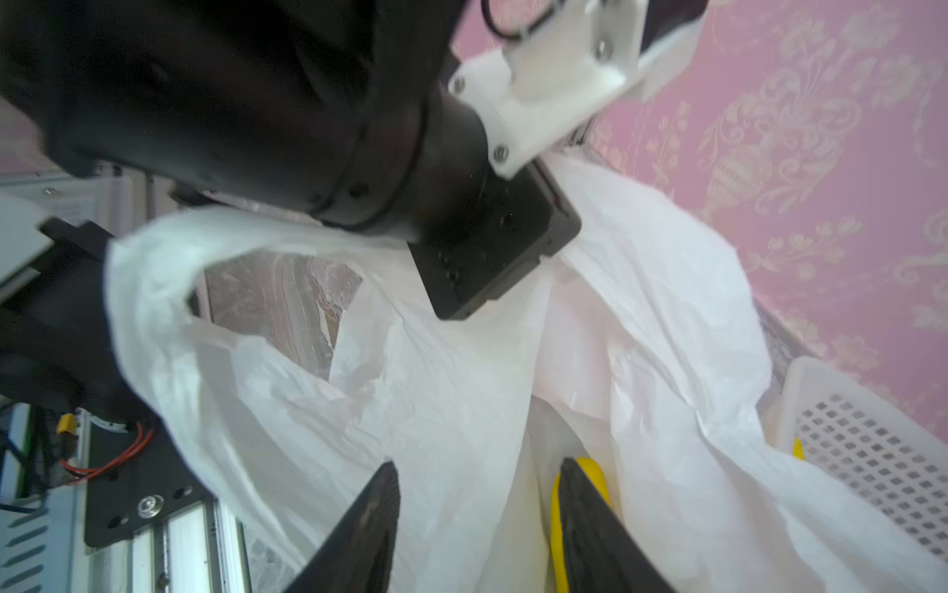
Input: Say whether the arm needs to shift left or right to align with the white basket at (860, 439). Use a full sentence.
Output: Relative to the end effector, the white basket at (860, 439) falls on the right.
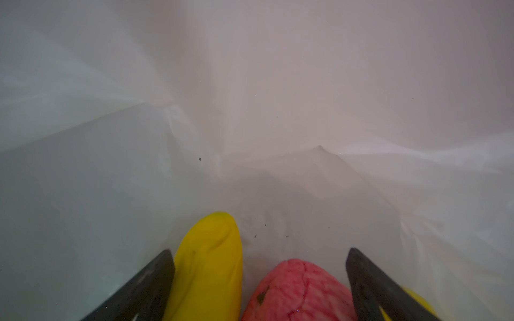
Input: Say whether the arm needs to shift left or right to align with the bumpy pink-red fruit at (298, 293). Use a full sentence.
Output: Relative to the end effector, the bumpy pink-red fruit at (298, 293) falls on the right.
